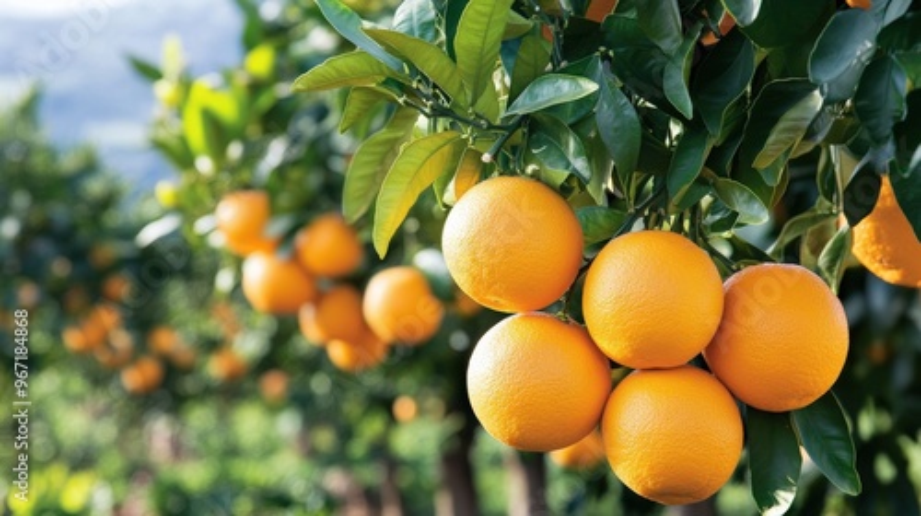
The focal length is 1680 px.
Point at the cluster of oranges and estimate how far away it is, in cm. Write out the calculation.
Location: (634, 332)
Edge pixels: (454, 277), (811, 402)
Size in pixels = sqrt((811 - 454)^2 + (402 - 277)^2) = 378 px
True size: about 19.6 cm
Depth = focal length * true size / size in pixels = 1680 * 19.6 / 378 = 87.1 cm
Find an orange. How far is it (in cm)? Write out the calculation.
Location: (778, 338)
Edge pixels: (772, 411), (785, 264)
Size in pixels = sqrt((785 - 772)^2 + (411 - 264)^2) = 148 px
True size: about 7.7 cm
Depth = focal length * true size / size in pixels = 1680 * 7.7 / 148 = 87.4 cm
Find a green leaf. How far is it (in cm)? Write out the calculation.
Location: (617, 128)
Edge pixels: (599, 67), (627, 185)
Size in pixels = sqrt((627 - 599)^2 + (185 - 67)^2) = 121 px
True size: about 6.2 cm
Depth = focal length * true size / size in pixels = 1680 * 6.2 / 121 = 86.1 cm
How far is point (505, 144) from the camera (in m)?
0.925
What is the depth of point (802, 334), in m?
0.869
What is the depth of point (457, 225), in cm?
87.9
